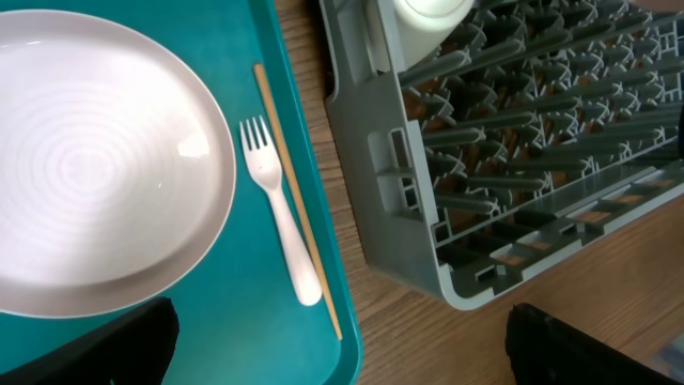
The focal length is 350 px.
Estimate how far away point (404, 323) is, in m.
0.336
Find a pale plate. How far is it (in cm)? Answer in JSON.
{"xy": [96, 160], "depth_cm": 22.7}
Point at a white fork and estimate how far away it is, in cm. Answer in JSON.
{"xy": [280, 224], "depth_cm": 27.1}
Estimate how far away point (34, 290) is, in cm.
21.5
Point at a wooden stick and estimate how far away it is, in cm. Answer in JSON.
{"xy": [297, 203], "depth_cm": 28.0}
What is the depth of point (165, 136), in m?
0.240
